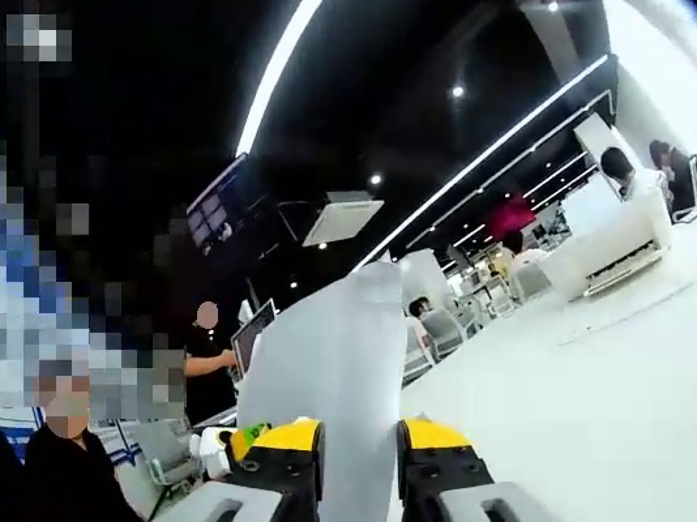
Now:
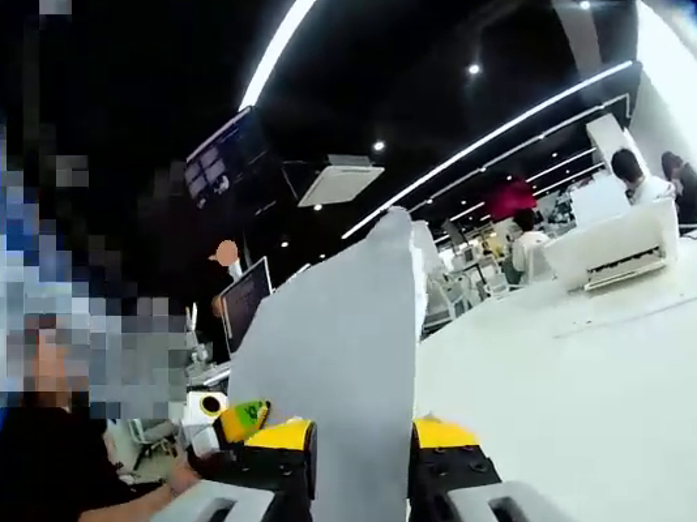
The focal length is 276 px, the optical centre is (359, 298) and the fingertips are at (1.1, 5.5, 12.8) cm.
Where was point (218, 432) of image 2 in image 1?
[229, 455]
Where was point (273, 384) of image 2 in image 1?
[277, 408]
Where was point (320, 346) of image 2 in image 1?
[313, 369]
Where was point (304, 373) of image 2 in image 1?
[302, 393]
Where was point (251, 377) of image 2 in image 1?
[257, 404]
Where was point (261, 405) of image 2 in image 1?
[267, 424]
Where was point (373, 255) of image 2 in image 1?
[358, 284]
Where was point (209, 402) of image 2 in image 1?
[224, 435]
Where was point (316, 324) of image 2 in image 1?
[309, 351]
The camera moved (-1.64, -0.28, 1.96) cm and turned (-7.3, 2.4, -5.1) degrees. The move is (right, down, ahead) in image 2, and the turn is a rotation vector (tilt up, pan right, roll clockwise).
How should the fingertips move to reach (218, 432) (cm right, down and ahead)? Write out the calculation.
In image 1: (229, 455)
Lens distortion: too large to triangulate
Depth by eye ≈ 18.0 cm
Right of the camera ≈ -11.3 cm
Down from the camera ≈ 10.8 cm
From the fingertips = (right, down, depth) − fingertips = (-11.3, 10.8, 18.0) − (1.1, 5.5, 12.8) = (-12.4, 5.3, 5.2) cm
Between the fingers? no
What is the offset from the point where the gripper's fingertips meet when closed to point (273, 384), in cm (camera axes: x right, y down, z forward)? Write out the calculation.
In image 1: (277, 408)
Lens distortion: too large to triangulate
Depth by eye ≈ 18.6 cm
Right of the camera ≈ -6.3 cm
Down from the camera ≈ 6.2 cm
From the fingertips = (right, down, depth) − fingertips = (-6.3, 6.2, 18.6) − (1.1, 5.5, 12.8) = (-7.4, 0.7, 5.8) cm
Between the fingers? no
